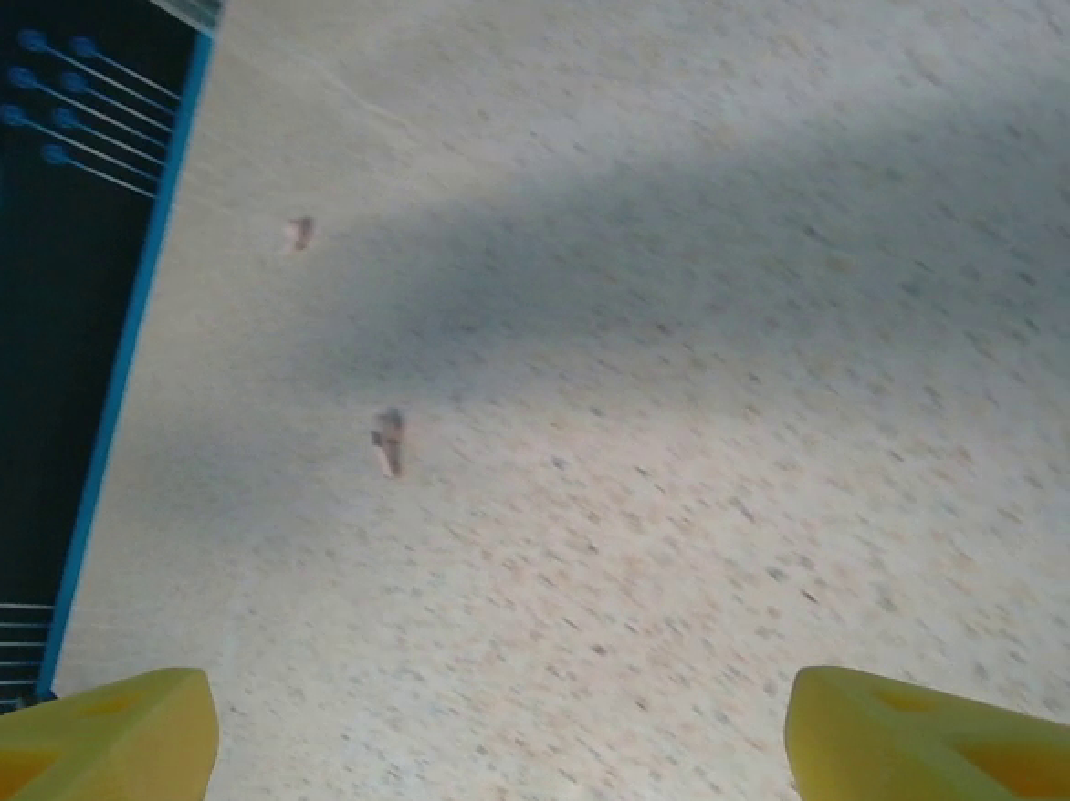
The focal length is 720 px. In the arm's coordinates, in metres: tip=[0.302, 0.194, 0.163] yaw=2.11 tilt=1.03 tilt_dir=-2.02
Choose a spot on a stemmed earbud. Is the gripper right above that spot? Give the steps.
Stemmed earbud: pixel (388, 438)
Where the gripper would land: (863, 692)
Offset right in the image ≈ -0.209 m
Offset up in the image ≈ 0.124 m
Image right, in the arm's axes = (cos(yaw), sin(yaw)) = (cos(2.11), sin(2.11)) = (-0.513, 0.858)
Image up, in the arm's axes = (-sin(yaw), cos(yaw)) = (-0.858, -0.513)
Move = offset right * image right + offset up * image up = -0.209 * (-0.513, 0.858) + 0.124 * (-0.858, -0.513) = (0.001, -0.243) m
Target = tip + move = (0.302, 0.194) + (0.001, -0.243) = (0.303, -0.049) m
Distance to move = sqrt(0.001^2 + (-0.243)^2) = 0.243 m
Lined up (within 0.02 m)? 0.243 >= 0.02, so no
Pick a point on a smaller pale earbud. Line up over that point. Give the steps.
Smaller pale earbud: pixel (300, 230)
Where the gripper would land: (863, 692)
Offset right in the image ≈ -0.306 m
Offset up in the image ≈ 0.296 m
Image right, in the arm's axes = (cos(yaw), sin(yaw)) = (cos(2.11), sin(2.11)) = (-0.513, 0.858)
Image up, in the arm's axes = (-sin(yaw), cos(yaw)) = (-0.858, -0.513)
Move = offset right * image right + offset up * image up = -0.306 * (-0.513, 0.858) + 0.296 * (-0.858, -0.513) = (-0.097, -0.414) m
Target = tip + move = (0.302, 0.194) + (-0.097, -0.414) = (0.205, -0.220) m
Distance to move = sqrt((-0.097)^2 + (-0.414)^2) = 0.425 m
Lined up to begin with (within 0.02 m)? 0.425 >= 0.02, so no
